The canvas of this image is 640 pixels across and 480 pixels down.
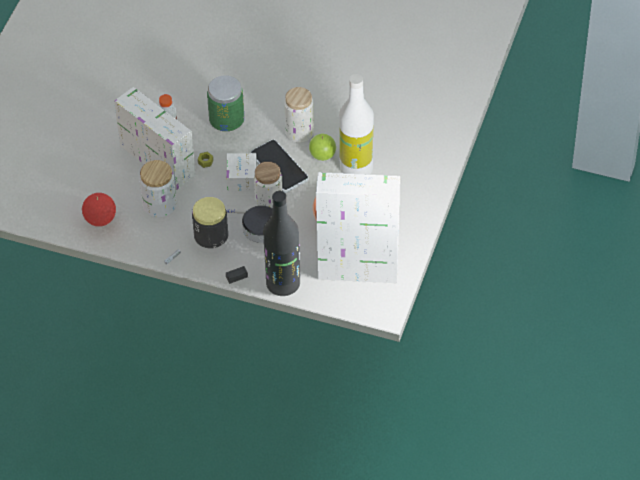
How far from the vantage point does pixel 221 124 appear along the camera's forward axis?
507.1 centimetres

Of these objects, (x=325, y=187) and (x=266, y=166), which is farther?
(x=266, y=166)

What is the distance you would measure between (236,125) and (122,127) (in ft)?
0.883

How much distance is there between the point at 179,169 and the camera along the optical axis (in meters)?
4.947

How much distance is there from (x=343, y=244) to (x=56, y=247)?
0.666 meters

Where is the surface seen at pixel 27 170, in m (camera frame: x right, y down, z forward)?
(-0.671, -0.159, 5.033)

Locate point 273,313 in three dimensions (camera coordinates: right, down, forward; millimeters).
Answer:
(-125, 197, 5888)

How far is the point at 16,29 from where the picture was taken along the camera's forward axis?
530.7 cm

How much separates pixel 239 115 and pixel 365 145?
0.335 meters

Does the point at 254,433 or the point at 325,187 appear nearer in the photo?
the point at 325,187

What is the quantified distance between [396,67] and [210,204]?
65.6cm

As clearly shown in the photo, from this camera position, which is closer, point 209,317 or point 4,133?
point 4,133

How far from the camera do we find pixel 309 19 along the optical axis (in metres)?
5.314

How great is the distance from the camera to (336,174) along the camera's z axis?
15.152ft

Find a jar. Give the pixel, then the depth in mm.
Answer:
(225, 103), 5019 mm

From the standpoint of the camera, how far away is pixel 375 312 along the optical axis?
477.1 cm

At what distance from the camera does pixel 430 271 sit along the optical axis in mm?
5967

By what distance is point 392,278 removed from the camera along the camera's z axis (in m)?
4.806
